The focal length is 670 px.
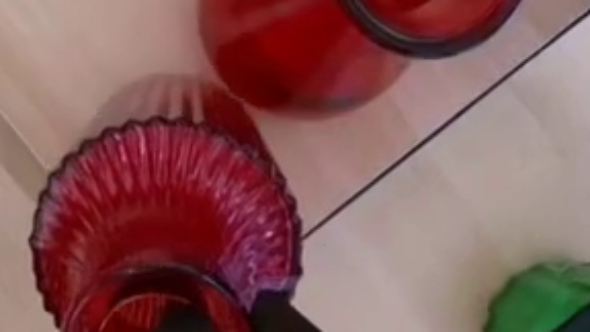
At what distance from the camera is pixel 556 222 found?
324 millimetres

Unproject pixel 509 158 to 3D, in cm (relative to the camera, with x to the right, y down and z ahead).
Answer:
(9.2, -0.2, 31.6)

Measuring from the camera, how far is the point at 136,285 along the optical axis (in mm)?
97

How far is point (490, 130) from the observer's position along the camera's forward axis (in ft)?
1.03

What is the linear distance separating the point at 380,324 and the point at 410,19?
0.18 m

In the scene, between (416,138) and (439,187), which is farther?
(439,187)

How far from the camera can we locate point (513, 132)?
1.035 ft

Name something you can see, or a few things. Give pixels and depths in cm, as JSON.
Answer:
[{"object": "red ribbed vase", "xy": [166, 232], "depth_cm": 11.3}]

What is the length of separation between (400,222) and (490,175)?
45 millimetres

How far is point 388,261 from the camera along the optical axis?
0.995 ft

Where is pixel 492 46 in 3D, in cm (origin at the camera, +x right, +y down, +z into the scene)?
(6.9, -4.2, 26.0)

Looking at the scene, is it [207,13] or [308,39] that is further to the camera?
[207,13]

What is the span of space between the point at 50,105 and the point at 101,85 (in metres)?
0.02

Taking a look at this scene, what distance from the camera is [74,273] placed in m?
0.12

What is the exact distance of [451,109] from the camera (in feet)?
0.85

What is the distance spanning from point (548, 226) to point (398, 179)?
0.07 m

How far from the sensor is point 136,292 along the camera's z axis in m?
0.10

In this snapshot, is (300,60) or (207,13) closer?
(300,60)
